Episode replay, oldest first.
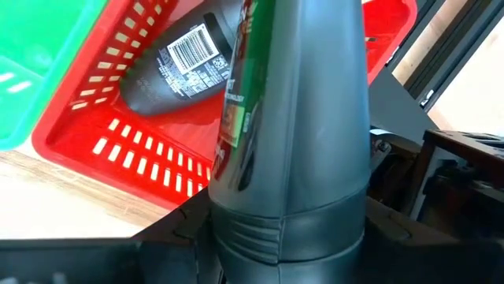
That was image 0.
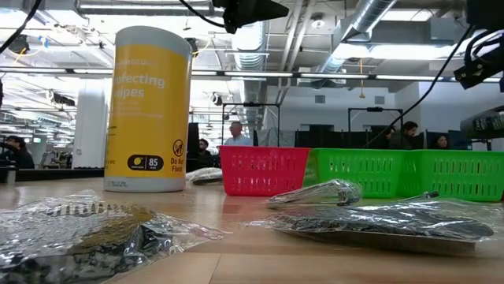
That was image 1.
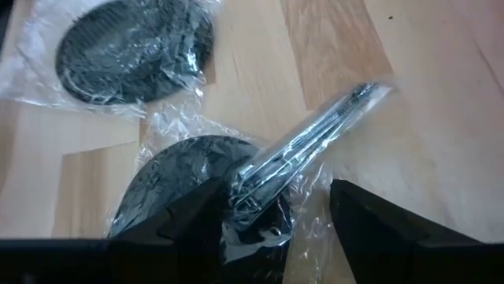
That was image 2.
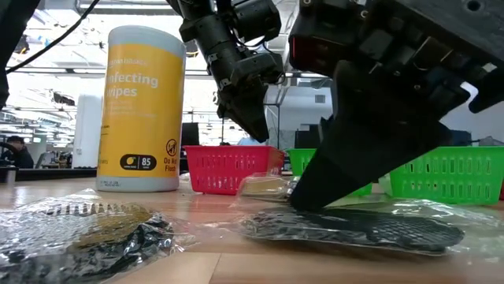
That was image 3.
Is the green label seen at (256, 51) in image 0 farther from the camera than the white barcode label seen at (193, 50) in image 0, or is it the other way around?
The white barcode label.
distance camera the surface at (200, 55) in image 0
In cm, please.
12.2 cm.
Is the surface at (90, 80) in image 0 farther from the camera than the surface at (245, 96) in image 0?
Yes.
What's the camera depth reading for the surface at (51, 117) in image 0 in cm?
9.6 cm.
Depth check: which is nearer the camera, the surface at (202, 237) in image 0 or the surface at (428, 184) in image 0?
The surface at (202, 237) in image 0.
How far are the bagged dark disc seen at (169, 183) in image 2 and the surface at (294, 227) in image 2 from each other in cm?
5.4 cm.
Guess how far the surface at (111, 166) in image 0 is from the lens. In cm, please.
11.4 cm.
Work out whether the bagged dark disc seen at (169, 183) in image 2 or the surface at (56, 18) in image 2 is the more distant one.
The surface at (56, 18) in image 2.
